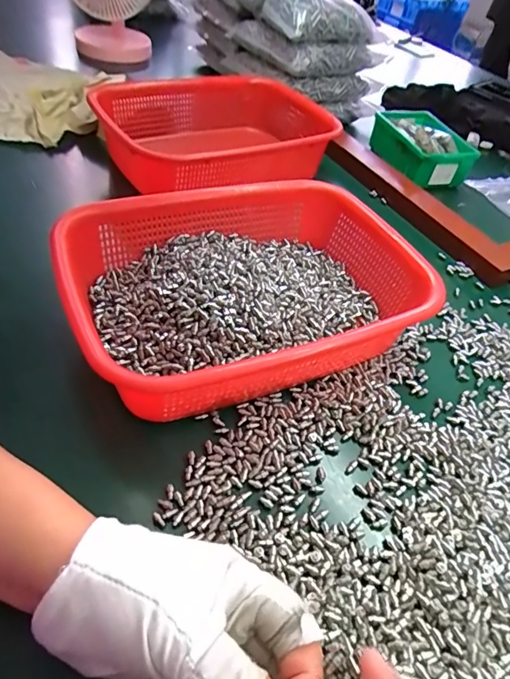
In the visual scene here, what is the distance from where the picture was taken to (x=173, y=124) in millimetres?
635

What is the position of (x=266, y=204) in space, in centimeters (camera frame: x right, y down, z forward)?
(1.1, -13.6, 44.5)

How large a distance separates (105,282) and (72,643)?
0.284 metres

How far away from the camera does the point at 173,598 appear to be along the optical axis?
18.2 cm

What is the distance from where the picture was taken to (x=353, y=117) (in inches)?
30.26

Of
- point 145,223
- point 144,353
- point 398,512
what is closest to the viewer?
point 398,512

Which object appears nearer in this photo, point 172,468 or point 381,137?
point 172,468

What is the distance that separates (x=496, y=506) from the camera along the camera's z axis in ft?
1.011

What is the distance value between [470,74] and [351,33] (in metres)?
0.827

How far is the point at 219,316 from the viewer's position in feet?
1.106

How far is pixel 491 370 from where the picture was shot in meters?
0.402

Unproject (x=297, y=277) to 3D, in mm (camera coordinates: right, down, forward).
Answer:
(40, -59, 419)

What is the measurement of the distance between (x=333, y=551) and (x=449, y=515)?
0.089 meters

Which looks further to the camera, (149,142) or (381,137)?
(381,137)

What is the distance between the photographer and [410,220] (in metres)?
0.597

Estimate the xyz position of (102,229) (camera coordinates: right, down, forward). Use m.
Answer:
(-0.130, -0.094, 0.378)

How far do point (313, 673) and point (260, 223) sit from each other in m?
0.378

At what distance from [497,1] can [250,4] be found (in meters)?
1.571

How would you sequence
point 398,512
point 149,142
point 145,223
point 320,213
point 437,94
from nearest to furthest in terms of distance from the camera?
point 398,512 → point 145,223 → point 320,213 → point 149,142 → point 437,94

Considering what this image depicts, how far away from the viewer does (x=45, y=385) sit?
31.1 centimetres

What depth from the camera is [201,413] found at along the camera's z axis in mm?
324

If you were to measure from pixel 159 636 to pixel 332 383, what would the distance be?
0.767ft

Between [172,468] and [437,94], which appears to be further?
[437,94]
